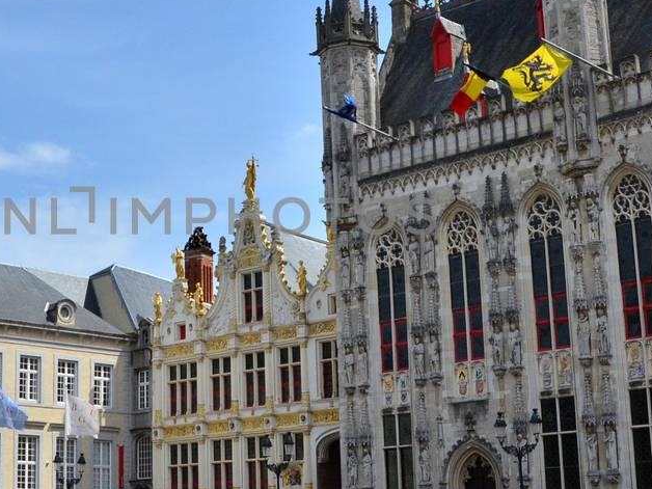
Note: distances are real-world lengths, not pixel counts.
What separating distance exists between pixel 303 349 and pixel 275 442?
397cm

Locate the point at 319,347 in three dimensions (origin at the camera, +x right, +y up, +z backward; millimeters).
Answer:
(-301, -4100, -52088)

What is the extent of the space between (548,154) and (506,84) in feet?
11.5

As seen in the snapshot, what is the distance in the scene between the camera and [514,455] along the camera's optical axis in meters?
41.4

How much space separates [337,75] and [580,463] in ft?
56.5

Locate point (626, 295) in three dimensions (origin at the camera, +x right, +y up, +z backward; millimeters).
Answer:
(9045, -1525, -40445)

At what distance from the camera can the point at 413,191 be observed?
150ft

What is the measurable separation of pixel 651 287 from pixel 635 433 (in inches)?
172

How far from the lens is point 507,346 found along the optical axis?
42.2 meters

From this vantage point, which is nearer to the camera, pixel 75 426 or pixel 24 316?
pixel 75 426

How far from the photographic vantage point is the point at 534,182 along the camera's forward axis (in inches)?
1679

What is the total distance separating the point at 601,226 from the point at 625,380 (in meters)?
4.76

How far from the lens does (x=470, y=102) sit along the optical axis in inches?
1638

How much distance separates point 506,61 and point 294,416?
53.5 ft

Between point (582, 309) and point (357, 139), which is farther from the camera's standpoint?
point (357, 139)

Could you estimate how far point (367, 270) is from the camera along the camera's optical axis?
153 ft

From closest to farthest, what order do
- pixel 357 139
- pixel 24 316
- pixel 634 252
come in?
pixel 634 252 < pixel 357 139 < pixel 24 316

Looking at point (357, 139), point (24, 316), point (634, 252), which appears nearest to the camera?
point (634, 252)

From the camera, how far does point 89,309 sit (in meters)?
66.1

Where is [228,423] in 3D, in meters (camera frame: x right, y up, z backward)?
(-4.11, -7.52, -54.61)

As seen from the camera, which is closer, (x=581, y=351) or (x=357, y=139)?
(x=581, y=351)

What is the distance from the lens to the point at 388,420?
45.2 metres

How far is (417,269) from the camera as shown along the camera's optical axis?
4506 cm
